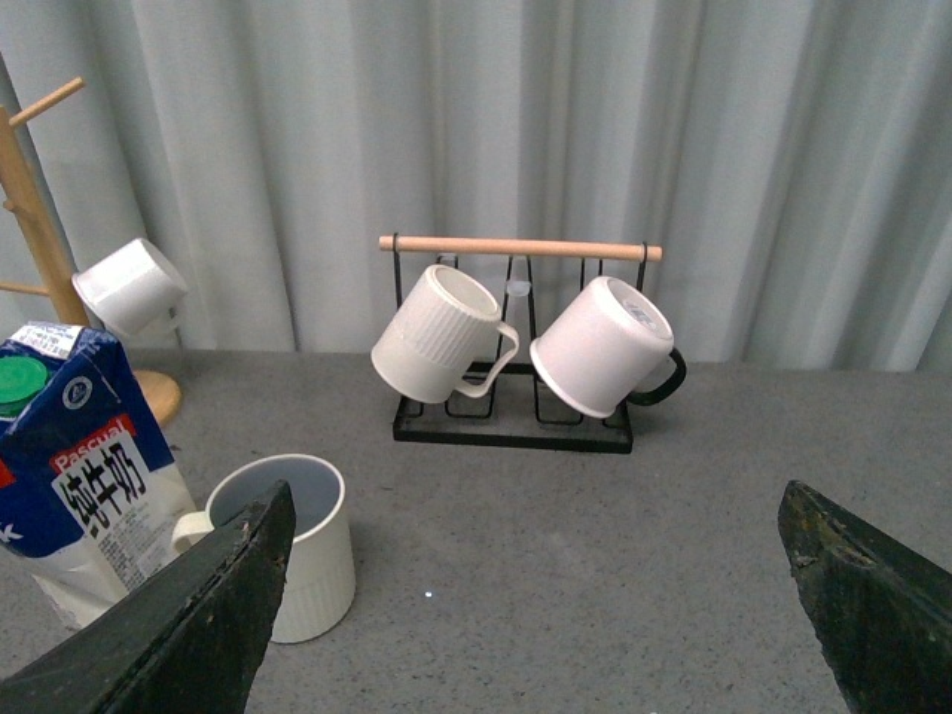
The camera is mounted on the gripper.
Query: I want to know how far the cup @ (448, 319) is from the camera. Use inches.
Result: 18.8 in
Query: Where does the cup @ (448, 319) sit, left or right, with respect to the gripper?
Result: Left
